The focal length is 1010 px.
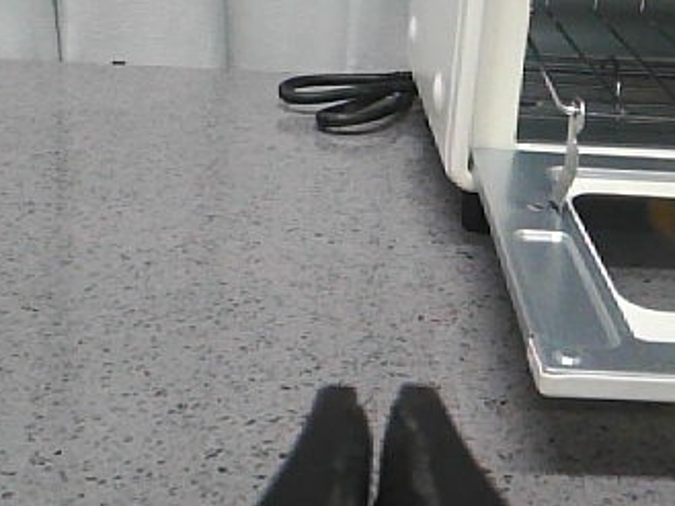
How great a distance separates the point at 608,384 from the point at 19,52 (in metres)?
0.495

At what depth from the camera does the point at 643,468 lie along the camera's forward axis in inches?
11.27

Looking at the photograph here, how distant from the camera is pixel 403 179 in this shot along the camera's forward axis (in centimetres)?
48.6

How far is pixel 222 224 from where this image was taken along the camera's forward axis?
0.428 m

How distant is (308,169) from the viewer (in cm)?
49.4

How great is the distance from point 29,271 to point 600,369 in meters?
0.217

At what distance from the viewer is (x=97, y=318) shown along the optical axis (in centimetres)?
35.0

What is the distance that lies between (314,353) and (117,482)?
0.084m

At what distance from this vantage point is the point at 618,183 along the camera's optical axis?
383 millimetres

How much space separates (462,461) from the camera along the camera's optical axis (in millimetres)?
95

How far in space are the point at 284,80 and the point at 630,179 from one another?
262mm

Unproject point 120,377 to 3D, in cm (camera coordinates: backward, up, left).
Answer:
(-31.8, -3.8, 6.6)

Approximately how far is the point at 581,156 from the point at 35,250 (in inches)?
8.54

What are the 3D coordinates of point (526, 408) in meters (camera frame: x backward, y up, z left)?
(-0.312, -0.047, -0.058)

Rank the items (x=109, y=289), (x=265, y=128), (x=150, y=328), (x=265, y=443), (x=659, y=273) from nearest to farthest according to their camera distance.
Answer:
(x=265, y=443) → (x=150, y=328) → (x=109, y=289) → (x=659, y=273) → (x=265, y=128)

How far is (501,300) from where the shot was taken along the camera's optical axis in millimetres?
375

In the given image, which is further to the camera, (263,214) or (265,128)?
(265,128)

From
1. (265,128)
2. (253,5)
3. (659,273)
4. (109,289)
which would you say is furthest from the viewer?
(253,5)

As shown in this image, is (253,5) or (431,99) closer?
(431,99)

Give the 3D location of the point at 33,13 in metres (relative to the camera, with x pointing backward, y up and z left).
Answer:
(-0.635, 0.151, 0.190)

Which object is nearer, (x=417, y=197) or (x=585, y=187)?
(x=585, y=187)

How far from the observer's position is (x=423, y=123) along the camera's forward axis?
56.9cm

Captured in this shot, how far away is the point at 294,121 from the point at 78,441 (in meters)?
0.304
